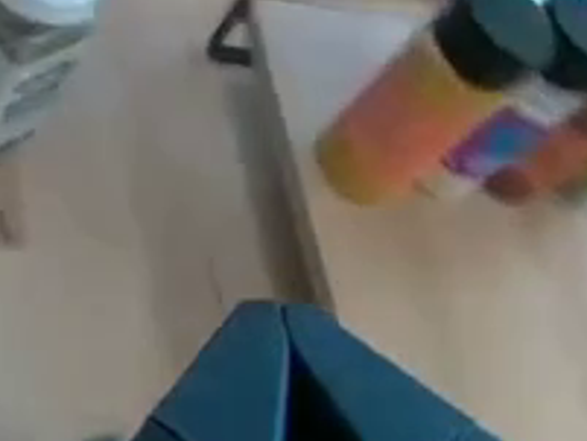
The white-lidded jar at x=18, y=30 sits 13.4 in from the camera.
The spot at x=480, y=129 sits 16.9 in from the camera.
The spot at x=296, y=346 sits 3.7 in from the camera.
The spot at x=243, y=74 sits 20.4 in from the camera.
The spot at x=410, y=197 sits 18.4 in from the camera.
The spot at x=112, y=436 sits 14.8 in from the camera.
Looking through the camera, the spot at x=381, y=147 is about 16.4 in away.
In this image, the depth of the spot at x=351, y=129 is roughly 16.8 in.
